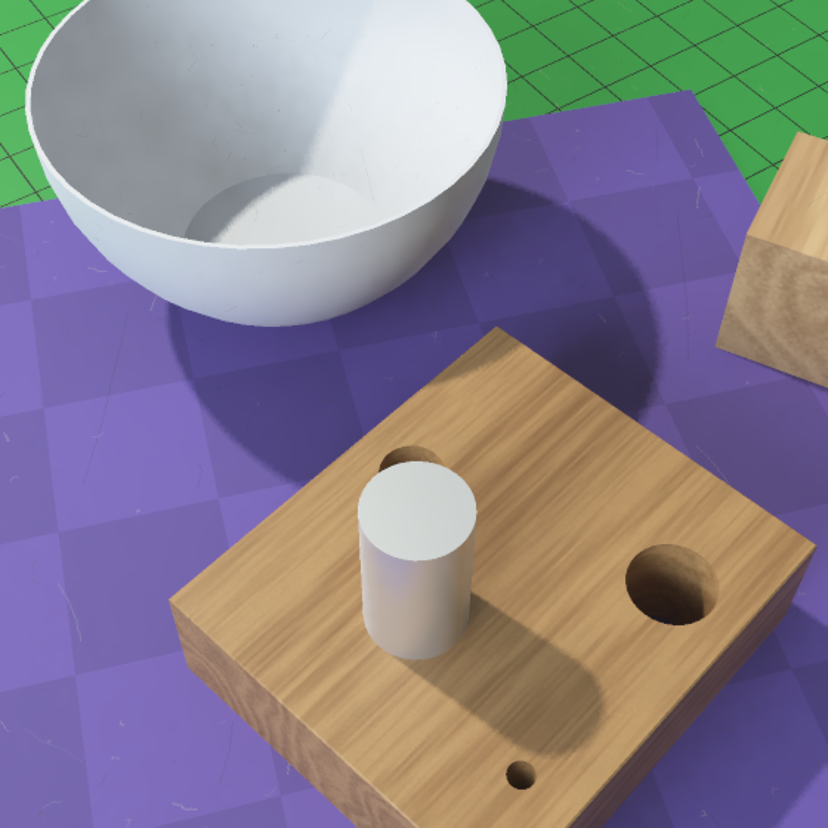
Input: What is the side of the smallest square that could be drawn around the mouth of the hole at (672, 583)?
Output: about 23 mm
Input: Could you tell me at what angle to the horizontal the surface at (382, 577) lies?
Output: about 90°
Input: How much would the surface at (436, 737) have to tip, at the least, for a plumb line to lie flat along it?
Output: about 90°
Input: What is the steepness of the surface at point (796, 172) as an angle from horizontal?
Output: about 0°
